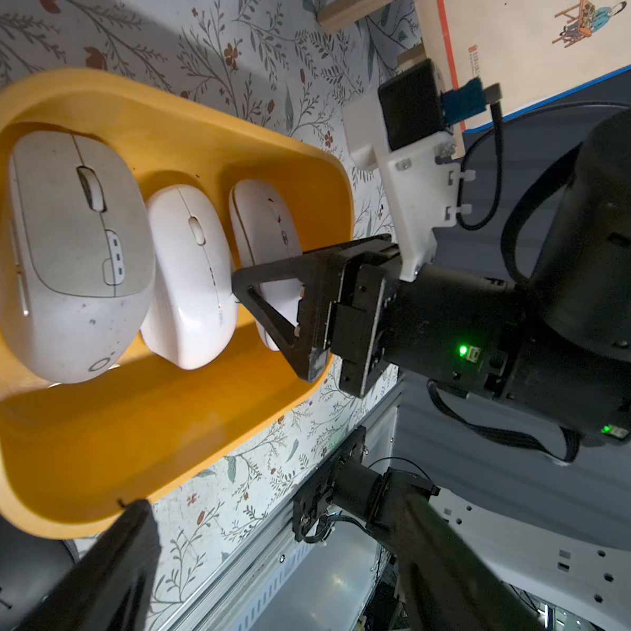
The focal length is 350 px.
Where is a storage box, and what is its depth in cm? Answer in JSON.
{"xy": [95, 436], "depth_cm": 17.7}
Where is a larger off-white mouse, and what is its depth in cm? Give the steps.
Position in the image: (73, 257)
Edges: (60, 383), (92, 139)
Size in the image = √((92 − 60)² + (383 − 139)²) = 246 px
Physical size ≈ 10.0 cm
Distance = focal length × physical size ÷ size in the image = 350 × 10.0 ÷ 246 = 14.2 cm
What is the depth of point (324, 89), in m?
0.32
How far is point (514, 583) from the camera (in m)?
0.33
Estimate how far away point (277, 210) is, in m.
0.25
